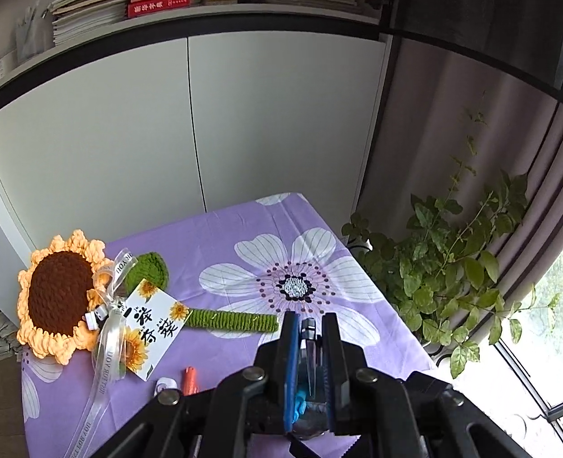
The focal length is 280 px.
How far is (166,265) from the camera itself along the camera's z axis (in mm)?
402

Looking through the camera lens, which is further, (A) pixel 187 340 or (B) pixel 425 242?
(B) pixel 425 242

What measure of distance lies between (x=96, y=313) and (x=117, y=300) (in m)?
0.036

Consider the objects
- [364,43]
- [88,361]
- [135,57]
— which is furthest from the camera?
[364,43]

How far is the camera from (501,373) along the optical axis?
72.3 cm

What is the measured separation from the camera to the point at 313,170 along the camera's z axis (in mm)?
818

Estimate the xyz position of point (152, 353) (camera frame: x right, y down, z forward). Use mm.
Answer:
(-155, 140, 274)

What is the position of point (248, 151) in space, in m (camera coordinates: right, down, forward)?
(-0.087, -0.196, 0.685)

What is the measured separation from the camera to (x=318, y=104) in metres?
0.673

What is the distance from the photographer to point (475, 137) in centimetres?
51.8

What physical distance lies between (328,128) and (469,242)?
48.0 centimetres

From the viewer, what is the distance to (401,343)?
1.022 feet

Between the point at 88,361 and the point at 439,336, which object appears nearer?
the point at 88,361

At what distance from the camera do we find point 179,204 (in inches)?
27.10

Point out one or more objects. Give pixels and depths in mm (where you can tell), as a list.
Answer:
- slim silvery pen [310, 340]: 113 mm
- crochet sunflower [58, 298]
- leafy plant [442, 272]: 542 mm

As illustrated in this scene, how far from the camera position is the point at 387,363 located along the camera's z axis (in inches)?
11.48

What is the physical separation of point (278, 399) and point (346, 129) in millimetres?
795

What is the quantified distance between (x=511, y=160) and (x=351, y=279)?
49.6cm
